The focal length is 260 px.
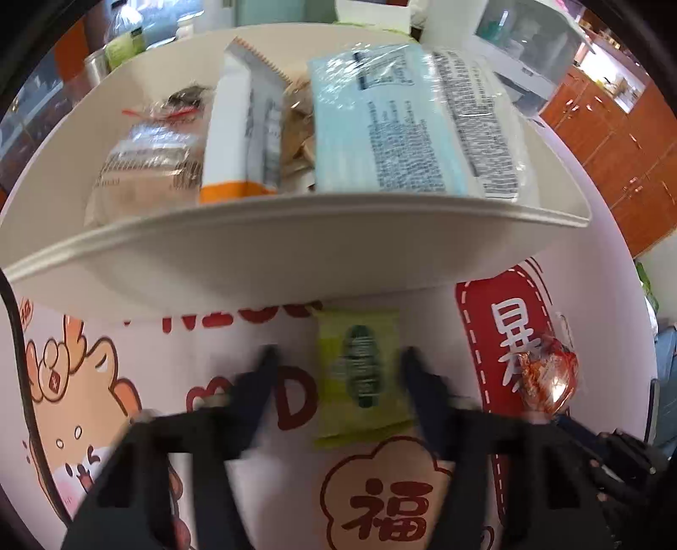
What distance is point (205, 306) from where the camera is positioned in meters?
0.115

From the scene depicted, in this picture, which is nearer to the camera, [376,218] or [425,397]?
[376,218]

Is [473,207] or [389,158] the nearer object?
[473,207]

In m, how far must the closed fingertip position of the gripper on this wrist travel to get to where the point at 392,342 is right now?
0.031

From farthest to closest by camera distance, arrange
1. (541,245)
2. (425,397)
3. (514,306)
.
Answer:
(514,306), (541,245), (425,397)

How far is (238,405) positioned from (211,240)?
5.4 centimetres

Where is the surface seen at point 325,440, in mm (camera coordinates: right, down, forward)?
(-6, 76, 112)

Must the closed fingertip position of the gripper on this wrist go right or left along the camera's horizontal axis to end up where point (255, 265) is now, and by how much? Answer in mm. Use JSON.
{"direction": "left", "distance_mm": 26}

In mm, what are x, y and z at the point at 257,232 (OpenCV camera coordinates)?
(-20, -13, 62)

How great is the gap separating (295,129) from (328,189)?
0.211ft

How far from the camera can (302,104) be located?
0.146m

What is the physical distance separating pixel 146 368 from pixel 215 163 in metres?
0.112

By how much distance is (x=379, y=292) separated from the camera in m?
0.143

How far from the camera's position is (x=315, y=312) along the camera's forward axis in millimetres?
137

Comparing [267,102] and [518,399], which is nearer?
[267,102]

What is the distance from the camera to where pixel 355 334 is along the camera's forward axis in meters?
0.134

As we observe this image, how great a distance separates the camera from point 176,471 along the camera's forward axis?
0.301 ft

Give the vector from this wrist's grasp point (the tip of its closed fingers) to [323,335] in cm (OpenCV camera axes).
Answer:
(-0.7, -0.9, 0.2)

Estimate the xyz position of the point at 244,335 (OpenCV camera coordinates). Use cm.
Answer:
(-4.8, 2.5, 12.7)

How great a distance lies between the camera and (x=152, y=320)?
12.1cm

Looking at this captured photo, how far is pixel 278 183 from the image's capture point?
11.6 cm

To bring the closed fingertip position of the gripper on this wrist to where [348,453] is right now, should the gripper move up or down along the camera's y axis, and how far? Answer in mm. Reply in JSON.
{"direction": "down", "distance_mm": 48}

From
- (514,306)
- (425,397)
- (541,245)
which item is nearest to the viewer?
(425,397)

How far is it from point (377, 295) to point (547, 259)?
0.182m

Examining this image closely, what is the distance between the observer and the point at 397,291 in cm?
14.8

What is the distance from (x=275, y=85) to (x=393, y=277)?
121 mm

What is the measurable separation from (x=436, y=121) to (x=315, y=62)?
9.3cm
